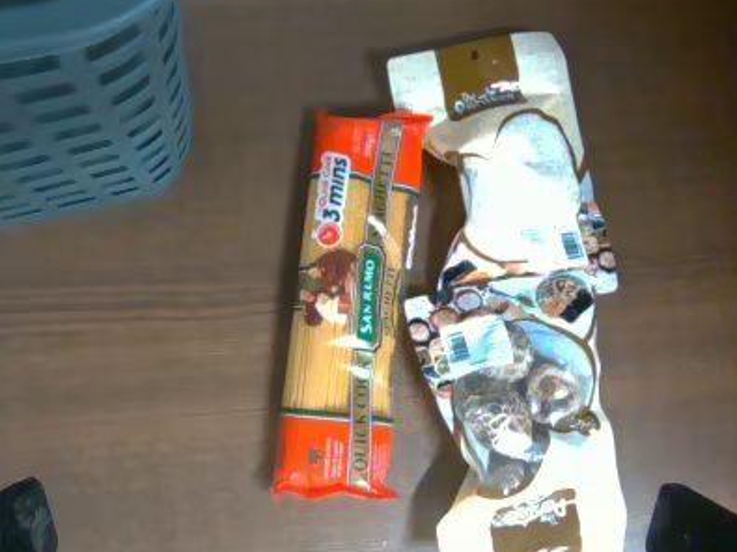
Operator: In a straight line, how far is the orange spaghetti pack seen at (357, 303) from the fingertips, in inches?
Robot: roughly 13.9 in
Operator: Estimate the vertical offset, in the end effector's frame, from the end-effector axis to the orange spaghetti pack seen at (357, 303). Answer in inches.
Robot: 4.8 in down
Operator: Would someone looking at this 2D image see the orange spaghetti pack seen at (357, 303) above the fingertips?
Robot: yes
